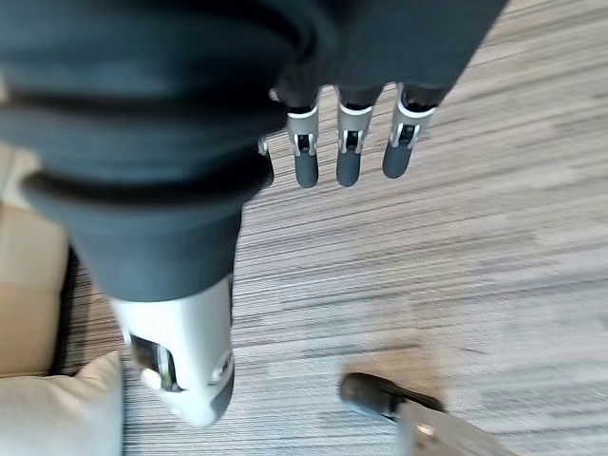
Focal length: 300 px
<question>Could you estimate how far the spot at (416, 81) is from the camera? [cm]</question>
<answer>6.6 centimeters</answer>
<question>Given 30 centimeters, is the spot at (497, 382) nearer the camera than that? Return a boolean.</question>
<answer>False</answer>
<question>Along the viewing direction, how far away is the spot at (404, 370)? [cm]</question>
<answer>52.6 centimeters</answer>
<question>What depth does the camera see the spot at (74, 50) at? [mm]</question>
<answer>37 millimeters</answer>
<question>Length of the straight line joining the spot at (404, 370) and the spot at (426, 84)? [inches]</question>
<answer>21.8 inches</answer>
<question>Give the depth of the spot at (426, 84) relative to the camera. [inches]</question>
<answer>2.7 inches</answer>
